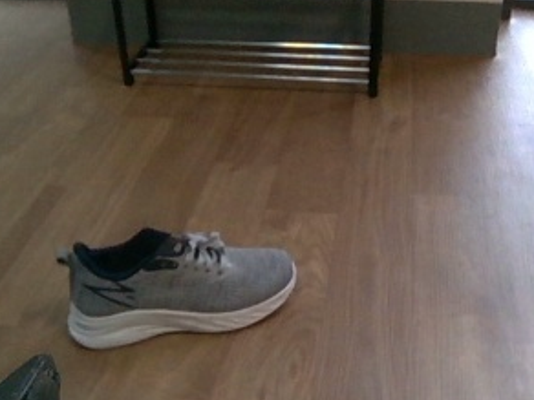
the sneaker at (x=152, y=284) is the destination; in depth from the camera, the rack at (x=158, y=46) goes closer
Toward the rack at (x=158, y=46), the sneaker must move in the image in this vertical direction: up.
To bring the sneaker to the horizontal middle of the image, push it to the right.
